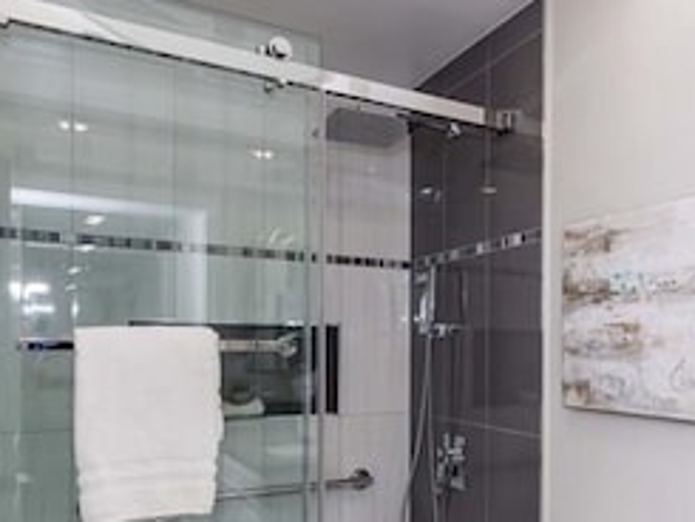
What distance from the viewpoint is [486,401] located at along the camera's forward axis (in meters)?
2.28

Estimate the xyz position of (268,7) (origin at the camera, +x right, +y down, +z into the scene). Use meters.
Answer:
(-0.21, -0.76, 2.40)

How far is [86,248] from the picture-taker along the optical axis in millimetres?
2005

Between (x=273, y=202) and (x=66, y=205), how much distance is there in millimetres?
523

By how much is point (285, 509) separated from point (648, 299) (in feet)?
4.00

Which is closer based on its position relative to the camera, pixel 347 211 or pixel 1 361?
pixel 1 361

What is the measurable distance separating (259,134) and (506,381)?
3.40 ft

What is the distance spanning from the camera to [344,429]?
2.69 metres

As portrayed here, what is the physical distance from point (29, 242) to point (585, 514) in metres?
1.59

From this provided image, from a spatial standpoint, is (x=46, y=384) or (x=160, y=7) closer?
(x=46, y=384)

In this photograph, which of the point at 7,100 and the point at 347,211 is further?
the point at 347,211

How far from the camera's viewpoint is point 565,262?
189 centimetres

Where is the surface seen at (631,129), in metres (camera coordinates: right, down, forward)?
(0.72, -0.33, 1.73)

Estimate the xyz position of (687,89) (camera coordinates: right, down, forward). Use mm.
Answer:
(791, -389, 1572)

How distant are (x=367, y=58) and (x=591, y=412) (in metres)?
1.58

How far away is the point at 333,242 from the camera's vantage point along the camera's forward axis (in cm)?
278

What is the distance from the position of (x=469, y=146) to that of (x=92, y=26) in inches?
44.7

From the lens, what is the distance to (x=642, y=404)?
5.13 ft

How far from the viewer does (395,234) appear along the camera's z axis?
288 cm

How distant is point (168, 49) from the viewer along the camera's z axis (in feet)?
6.63

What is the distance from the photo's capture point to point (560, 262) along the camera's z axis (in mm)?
1943
